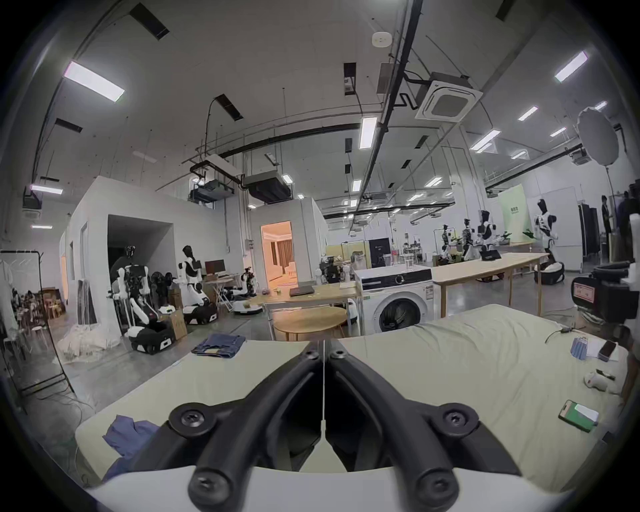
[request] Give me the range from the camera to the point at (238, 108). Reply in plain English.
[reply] The picture puts the point at (238, 108) at a depth of 3.80 metres.
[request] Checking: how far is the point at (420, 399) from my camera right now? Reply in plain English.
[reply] The depth of the point at (420, 399) is 0.42 metres.
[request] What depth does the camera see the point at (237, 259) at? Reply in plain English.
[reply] Relative to the camera, the point at (237, 259) sits at a depth of 5.84 metres.
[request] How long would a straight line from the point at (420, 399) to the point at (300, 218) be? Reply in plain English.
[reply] The direct distance between the point at (420, 399) and the point at (300, 218) works out to 6.33 metres.
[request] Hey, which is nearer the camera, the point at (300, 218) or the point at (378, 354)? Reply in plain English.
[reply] Of the point at (378, 354) and the point at (300, 218), the one nearer the lens is the point at (378, 354).
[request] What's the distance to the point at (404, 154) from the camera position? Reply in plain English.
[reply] In this image, the depth of the point at (404, 154) is roughly 7.33 metres.
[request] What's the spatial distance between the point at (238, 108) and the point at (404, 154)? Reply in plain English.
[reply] The 3D distance between the point at (238, 108) and the point at (404, 154) comes to 7.03 metres.
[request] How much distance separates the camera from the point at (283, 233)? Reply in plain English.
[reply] Measured from the camera, the point at (283, 233) is 6.77 metres away.
